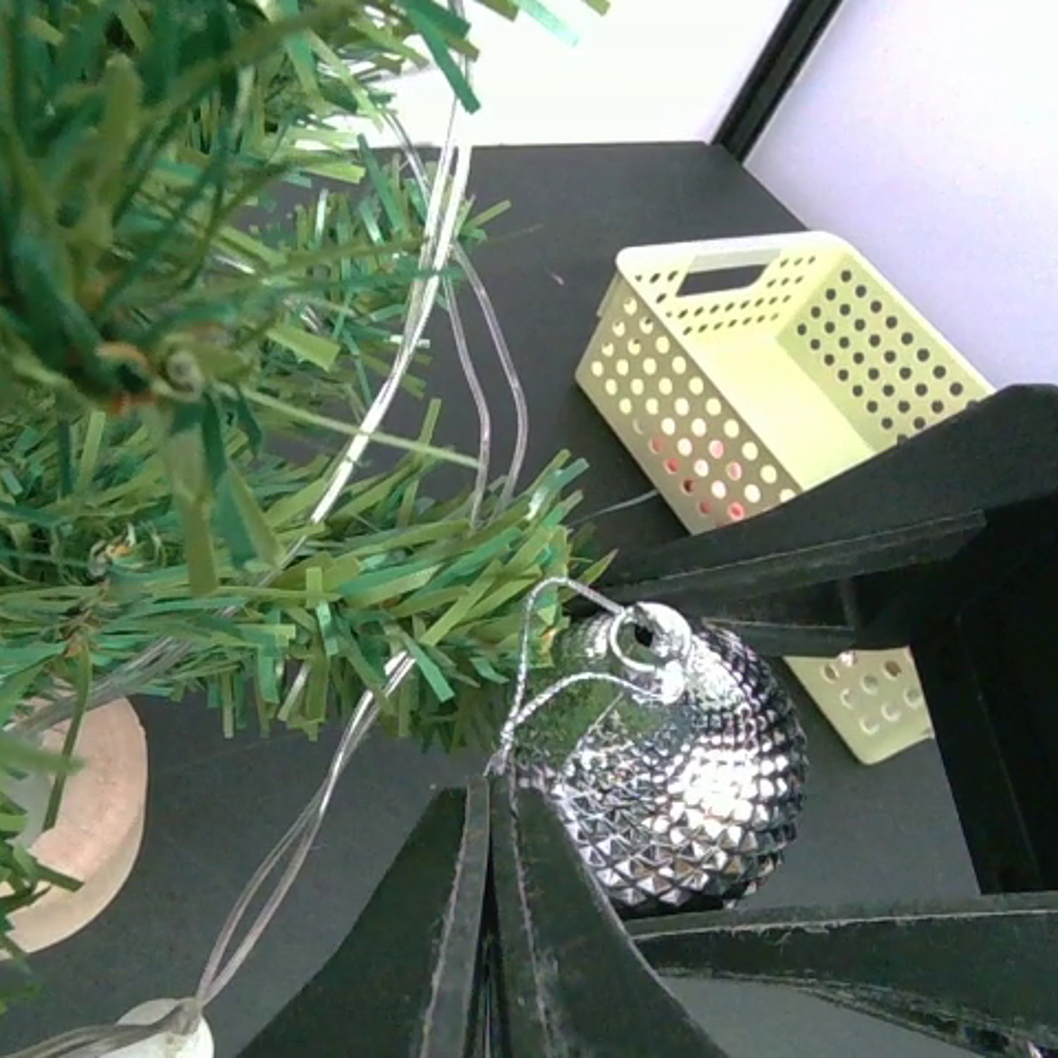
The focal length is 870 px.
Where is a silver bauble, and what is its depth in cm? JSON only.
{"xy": [675, 799], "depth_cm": 11.3}
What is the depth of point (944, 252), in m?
0.725
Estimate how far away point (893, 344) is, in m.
0.553
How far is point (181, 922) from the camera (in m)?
0.283
